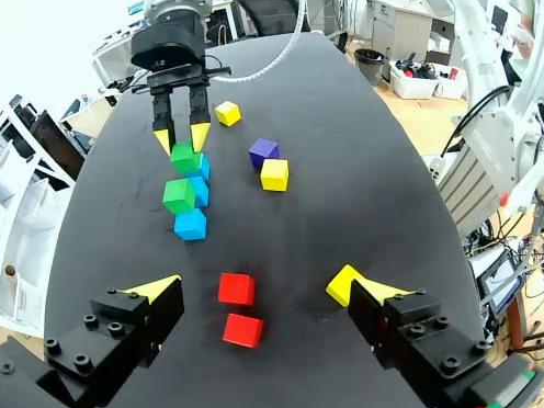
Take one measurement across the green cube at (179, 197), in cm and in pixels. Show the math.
Actual size ~ 3.9 cm
Opposite edges: (179, 180), (179, 213)
Apparent size = 213 - 180 = 33 px
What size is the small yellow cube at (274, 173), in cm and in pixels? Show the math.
Actual size ~ 4.0 cm
Opposite edges: (274, 159), (274, 190)
Apparent size = 190 - 159 = 31 px
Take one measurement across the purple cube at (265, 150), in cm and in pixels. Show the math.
Actual size ~ 4.1 cm
Opposite edges: (251, 159), (276, 144)
Apparent size = sqrt((276 - 251)**2 + (159 - 144)**2) = 29 px
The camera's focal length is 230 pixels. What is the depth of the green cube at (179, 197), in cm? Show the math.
Distance from the camera = focal length * actual size / apparent size = 230 * 3.9 / 33 = 27.2 cm
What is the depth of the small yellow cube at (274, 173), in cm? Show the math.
Distance from the camera = focal length * actual size / apparent size = 230 * 4.0 / 31 = 29.7 cm
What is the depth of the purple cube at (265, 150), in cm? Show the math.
Distance from the camera = focal length * actual size / apparent size = 230 * 4.1 / 29 = 32.5 cm
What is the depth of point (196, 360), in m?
0.202
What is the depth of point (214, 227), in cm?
29.3
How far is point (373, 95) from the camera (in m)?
0.402
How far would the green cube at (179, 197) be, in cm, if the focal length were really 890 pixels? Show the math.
Distance from the camera = focal length * actual size / apparent size = 890 * 3.9 / 33 = 105.2 cm
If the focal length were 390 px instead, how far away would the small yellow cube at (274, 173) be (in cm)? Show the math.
Distance from the camera = focal length * actual size / apparent size = 390 * 4.0 / 31 = 50.3 cm
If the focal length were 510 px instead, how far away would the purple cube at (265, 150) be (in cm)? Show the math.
Distance from the camera = focal length * actual size / apparent size = 510 * 4.1 / 29 = 72.1 cm
